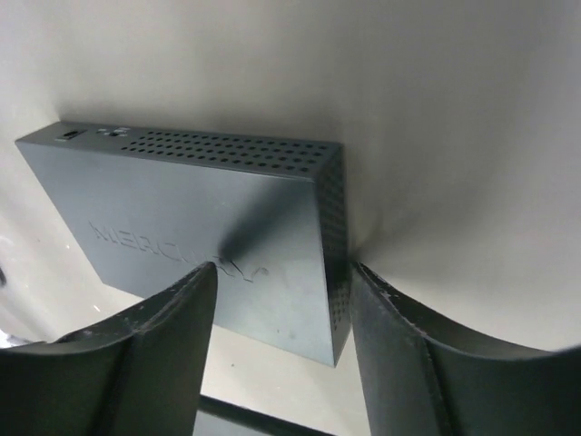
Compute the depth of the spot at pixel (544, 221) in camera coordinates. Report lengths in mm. 105 millimeters, roughly.
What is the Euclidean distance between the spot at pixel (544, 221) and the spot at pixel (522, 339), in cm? Estimated: 5.5 centimeters.
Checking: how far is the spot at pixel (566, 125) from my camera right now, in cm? 8.9 centimeters or so.
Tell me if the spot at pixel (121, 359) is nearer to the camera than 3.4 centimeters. No.
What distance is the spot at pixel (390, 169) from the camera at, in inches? Around 4.6 inches.
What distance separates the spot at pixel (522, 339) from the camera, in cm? Roughly 13.4 centimeters.
